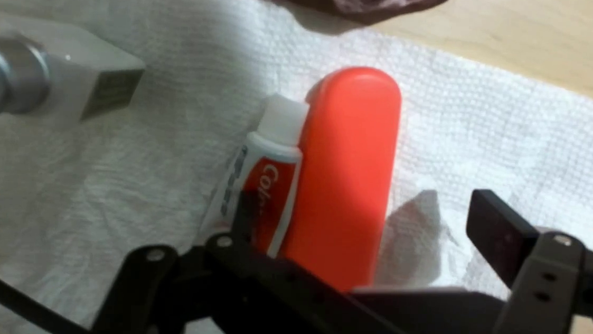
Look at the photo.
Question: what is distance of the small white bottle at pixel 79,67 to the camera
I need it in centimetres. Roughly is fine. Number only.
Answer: 11

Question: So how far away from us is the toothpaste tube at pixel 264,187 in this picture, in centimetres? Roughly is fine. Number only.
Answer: 16

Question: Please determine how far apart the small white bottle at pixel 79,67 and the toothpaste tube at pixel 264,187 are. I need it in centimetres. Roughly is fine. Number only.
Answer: 8

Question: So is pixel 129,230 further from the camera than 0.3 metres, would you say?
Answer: no

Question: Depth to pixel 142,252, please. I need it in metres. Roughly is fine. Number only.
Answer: 0.11

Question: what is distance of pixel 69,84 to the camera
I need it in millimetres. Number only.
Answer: 110

